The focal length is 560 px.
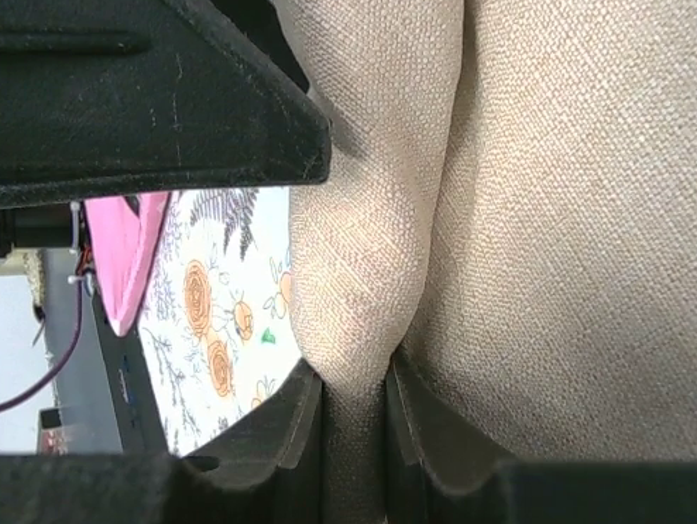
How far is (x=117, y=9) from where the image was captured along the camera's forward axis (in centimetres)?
8.4

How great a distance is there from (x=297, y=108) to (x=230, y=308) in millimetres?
167

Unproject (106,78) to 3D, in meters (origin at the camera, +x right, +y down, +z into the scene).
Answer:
(-0.037, -0.028, 0.087)

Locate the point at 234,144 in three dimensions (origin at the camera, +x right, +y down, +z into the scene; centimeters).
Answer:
(-1.9, -1.9, 9.4)

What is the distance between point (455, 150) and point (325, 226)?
35 mm

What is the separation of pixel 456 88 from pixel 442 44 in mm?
17

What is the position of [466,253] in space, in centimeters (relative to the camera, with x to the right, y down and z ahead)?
(2.7, -0.2, 12.6)

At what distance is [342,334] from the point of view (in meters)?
0.119

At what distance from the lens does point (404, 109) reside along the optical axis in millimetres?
111

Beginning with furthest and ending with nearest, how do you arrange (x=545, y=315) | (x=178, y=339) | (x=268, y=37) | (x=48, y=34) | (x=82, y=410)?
(x=82, y=410)
(x=178, y=339)
(x=268, y=37)
(x=545, y=315)
(x=48, y=34)

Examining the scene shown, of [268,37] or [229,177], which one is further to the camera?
[268,37]

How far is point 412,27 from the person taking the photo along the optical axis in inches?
4.21

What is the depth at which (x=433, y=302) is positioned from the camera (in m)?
0.136

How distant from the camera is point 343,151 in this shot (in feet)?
0.375

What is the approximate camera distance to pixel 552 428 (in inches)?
4.35

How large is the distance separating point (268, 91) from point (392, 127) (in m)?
0.030

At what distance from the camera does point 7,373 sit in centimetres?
187.5

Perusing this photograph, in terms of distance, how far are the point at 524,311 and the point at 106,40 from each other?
90mm

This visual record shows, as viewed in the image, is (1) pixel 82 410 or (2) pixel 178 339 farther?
(1) pixel 82 410

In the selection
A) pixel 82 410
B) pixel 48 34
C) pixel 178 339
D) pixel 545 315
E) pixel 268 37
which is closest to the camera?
pixel 48 34

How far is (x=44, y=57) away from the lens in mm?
85

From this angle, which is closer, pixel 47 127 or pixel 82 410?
pixel 47 127

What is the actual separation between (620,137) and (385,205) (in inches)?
1.77
